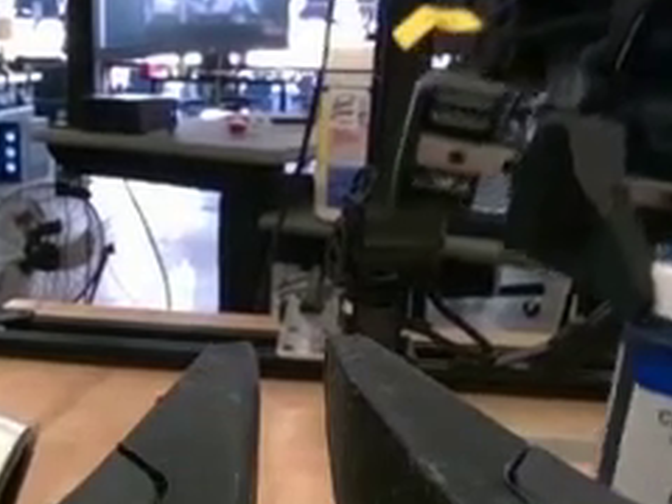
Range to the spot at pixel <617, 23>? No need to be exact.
around 360 millimetres
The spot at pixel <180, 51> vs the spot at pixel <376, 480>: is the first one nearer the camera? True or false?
false
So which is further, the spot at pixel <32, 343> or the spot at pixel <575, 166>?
the spot at pixel <32, 343>
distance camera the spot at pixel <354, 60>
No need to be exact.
around 1054 millimetres
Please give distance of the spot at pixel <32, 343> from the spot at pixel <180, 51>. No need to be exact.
around 775 millimetres
